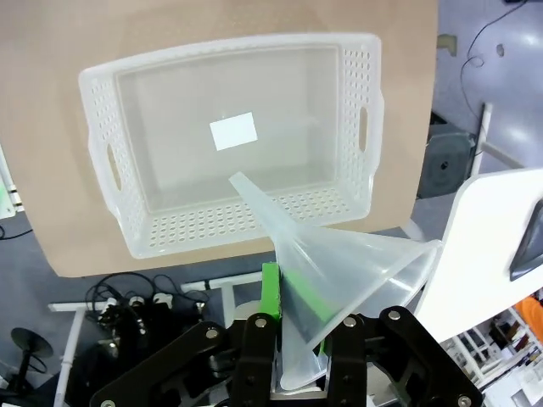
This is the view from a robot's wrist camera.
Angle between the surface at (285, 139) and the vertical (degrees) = 89
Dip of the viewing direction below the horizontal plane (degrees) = 58
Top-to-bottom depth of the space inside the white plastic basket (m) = 0.073
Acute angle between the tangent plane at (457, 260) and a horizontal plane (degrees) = 2
